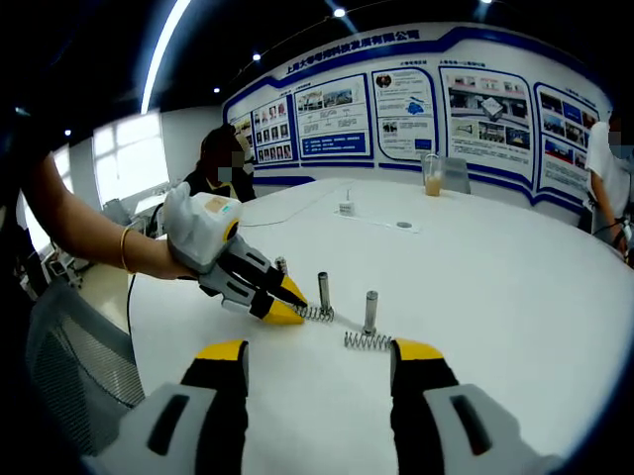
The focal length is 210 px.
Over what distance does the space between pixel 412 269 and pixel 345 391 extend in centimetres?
23.2

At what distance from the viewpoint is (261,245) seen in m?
0.46

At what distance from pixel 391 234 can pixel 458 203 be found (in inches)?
17.29

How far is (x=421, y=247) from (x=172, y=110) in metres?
5.27

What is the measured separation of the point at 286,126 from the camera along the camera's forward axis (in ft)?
9.25

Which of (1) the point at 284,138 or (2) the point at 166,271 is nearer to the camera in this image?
(2) the point at 166,271

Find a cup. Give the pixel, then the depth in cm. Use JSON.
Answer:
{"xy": [433, 175], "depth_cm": 71.8}

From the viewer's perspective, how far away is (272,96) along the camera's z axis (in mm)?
2712

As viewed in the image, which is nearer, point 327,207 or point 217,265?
point 217,265

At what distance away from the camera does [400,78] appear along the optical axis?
5.010 feet

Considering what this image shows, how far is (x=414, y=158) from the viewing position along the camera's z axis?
6.232 ft

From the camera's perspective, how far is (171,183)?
11.780ft

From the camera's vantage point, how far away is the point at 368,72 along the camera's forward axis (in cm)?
170.2

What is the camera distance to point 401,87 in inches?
62.14

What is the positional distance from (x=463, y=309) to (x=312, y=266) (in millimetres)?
254

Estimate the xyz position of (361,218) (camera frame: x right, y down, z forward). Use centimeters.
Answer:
(11.2, -7.3, 56.4)

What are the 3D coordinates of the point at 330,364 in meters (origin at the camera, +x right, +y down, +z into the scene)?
(0.010, 0.123, 0.188)

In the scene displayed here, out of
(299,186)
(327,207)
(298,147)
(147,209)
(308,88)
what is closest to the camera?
(327,207)
